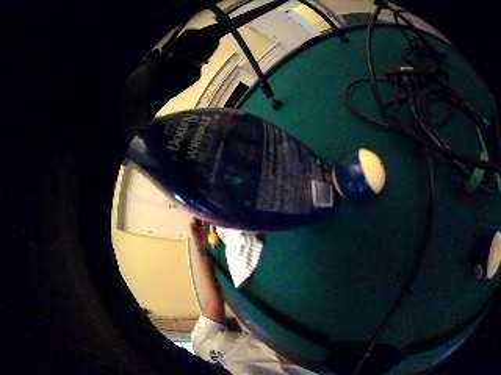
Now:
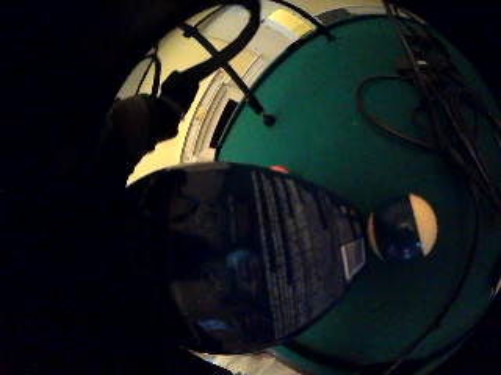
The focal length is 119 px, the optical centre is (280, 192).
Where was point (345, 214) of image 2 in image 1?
[319, 165]
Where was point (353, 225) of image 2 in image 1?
[324, 175]
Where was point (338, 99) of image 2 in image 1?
[334, 93]
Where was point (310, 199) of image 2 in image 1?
[295, 147]
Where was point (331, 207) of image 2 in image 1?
[307, 154]
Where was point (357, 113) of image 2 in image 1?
[345, 104]
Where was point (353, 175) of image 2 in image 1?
[332, 148]
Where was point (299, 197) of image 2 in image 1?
[284, 142]
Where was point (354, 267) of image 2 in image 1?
[322, 202]
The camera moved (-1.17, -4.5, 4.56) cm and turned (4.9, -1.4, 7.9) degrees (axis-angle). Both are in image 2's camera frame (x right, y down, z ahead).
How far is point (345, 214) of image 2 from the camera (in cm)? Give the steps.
In image 1: (319, 165)
Lens distortion: too large to triangulate
Estimated depth ≈ 9.9 cm
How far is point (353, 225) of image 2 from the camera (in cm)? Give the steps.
In image 1: (324, 175)
Lens distortion: too large to triangulate
Estimated depth ≈ 9.9 cm
